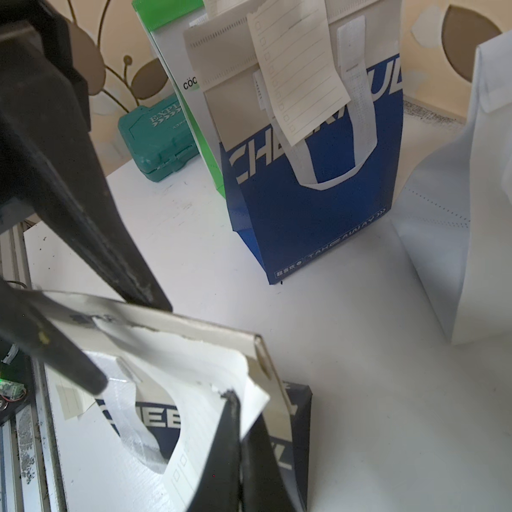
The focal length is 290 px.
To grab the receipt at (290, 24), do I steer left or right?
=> right
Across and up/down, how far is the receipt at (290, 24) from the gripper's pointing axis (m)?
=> 0.039 to the right, 0.135 up
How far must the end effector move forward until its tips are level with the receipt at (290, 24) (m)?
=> 0.207
